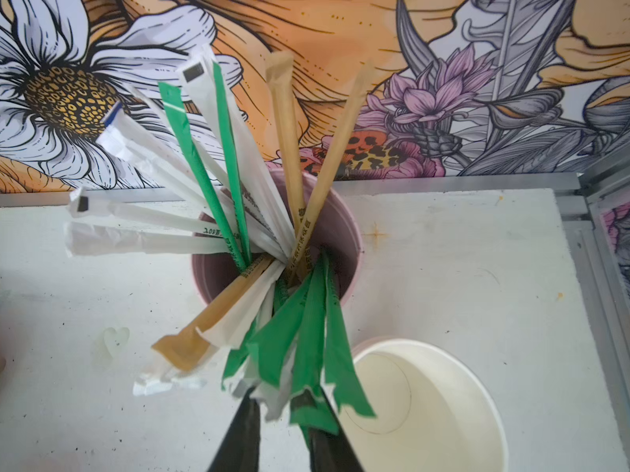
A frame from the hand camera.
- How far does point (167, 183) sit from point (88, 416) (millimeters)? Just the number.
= 304
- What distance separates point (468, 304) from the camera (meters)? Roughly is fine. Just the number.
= 0.30
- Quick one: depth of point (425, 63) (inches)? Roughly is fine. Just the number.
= 9
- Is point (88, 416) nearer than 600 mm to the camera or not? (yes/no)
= yes
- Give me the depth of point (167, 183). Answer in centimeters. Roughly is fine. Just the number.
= 14
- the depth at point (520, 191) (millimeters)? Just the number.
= 342
